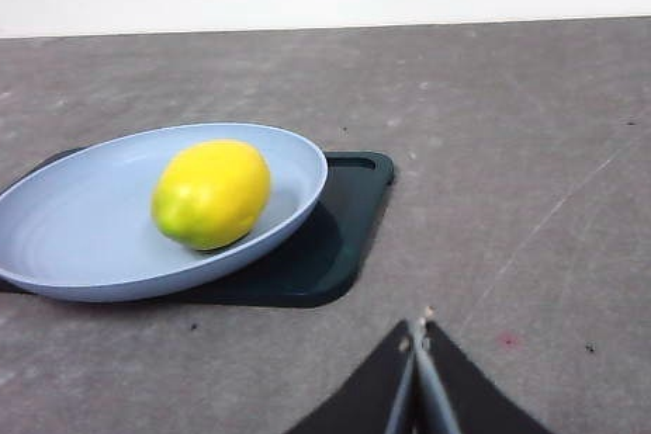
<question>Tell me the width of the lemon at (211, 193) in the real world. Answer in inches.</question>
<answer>around 2.2 inches</answer>
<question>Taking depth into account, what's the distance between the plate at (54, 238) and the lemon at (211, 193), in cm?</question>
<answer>around 12.2 centimetres</answer>
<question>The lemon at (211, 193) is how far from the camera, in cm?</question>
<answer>around 33.9 centimetres</answer>
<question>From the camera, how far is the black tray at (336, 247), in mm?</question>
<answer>around 368 millimetres</answer>
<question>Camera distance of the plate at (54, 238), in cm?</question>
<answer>around 38.5 centimetres</answer>
